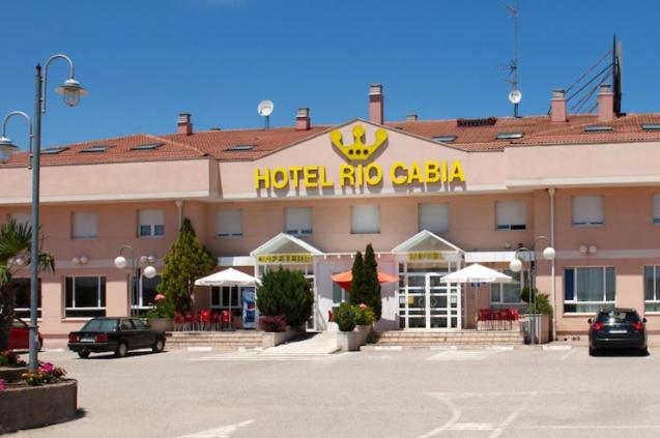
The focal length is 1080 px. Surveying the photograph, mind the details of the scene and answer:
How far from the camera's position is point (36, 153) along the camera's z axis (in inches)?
715

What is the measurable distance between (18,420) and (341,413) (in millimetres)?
5010

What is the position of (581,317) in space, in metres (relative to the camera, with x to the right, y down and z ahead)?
(8.73, 3.41, 37.47)

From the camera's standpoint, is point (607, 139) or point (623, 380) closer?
point (623, 380)

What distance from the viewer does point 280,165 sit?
40.8m

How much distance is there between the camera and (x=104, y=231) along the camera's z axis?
139ft

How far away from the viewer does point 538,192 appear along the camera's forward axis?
3806cm

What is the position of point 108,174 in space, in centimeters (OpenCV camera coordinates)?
(-850, -171, 4141)

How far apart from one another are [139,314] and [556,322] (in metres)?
15.9

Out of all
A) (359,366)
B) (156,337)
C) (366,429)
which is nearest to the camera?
(366,429)

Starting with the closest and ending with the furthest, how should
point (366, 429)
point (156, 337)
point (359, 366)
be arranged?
point (366, 429), point (359, 366), point (156, 337)

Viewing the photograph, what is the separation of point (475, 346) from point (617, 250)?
6415 millimetres

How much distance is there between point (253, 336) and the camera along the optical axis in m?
37.6

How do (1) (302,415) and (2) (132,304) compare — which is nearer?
(1) (302,415)

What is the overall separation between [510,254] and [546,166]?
3540 millimetres

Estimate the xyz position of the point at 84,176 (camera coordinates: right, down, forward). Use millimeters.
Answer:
(-9457, -1636, 41594)

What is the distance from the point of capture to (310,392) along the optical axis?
68.4 ft

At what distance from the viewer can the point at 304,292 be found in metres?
37.7

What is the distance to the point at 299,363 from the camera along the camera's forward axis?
29266 millimetres

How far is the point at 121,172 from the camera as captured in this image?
41344mm

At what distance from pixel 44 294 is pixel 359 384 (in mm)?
23206

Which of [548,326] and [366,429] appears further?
[548,326]

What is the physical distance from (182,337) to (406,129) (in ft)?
47.1
